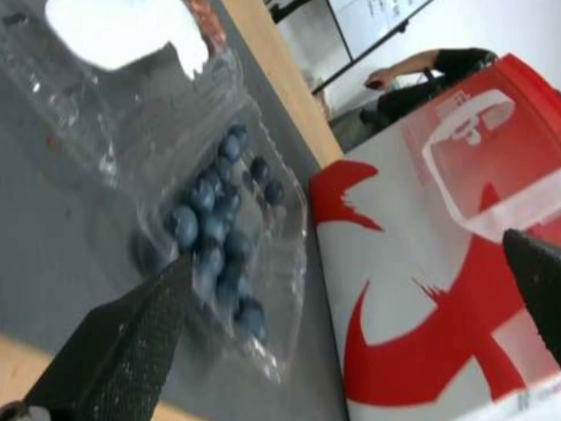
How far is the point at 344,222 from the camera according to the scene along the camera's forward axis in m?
0.45

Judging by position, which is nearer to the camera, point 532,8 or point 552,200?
point 552,200

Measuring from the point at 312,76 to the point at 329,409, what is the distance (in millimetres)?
3108

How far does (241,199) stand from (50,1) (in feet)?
0.54

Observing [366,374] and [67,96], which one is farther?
[366,374]

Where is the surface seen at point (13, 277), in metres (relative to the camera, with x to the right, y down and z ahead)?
(-0.093, 0.018, 0.140)

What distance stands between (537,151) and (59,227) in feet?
1.25

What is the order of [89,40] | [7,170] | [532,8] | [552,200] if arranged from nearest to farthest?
[7,170], [89,40], [552,200], [532,8]

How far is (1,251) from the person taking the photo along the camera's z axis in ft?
0.46

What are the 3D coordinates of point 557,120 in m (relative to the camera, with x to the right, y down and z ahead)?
(0.263, -0.064, 0.335)

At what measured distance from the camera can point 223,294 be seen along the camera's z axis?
0.22 meters

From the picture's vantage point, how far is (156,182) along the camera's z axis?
0.738 ft

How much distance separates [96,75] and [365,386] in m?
0.30

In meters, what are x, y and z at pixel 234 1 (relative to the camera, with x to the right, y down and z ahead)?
(-0.062, -0.217, 0.536)

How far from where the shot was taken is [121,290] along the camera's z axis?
179mm

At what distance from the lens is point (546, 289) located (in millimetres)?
93

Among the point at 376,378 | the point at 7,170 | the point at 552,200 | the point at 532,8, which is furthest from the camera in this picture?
the point at 532,8

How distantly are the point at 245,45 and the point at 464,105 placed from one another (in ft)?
0.91

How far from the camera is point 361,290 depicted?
1.310ft

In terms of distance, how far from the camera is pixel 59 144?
0.18m

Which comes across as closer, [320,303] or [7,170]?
[7,170]

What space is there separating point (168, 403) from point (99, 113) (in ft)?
0.38

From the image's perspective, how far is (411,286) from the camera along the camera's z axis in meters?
0.37
